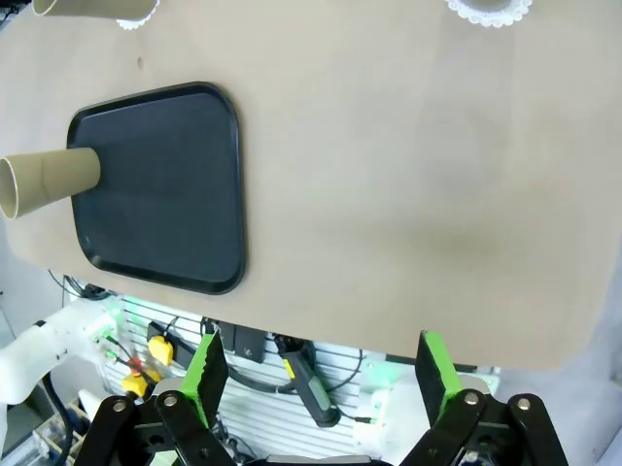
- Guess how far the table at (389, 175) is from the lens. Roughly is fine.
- 13 in
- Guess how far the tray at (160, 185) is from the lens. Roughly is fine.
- 17 in
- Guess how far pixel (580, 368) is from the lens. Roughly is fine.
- 37 in
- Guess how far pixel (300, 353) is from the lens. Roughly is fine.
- 23 in
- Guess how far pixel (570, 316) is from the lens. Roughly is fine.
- 12 in
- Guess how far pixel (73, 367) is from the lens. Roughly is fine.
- 97 in
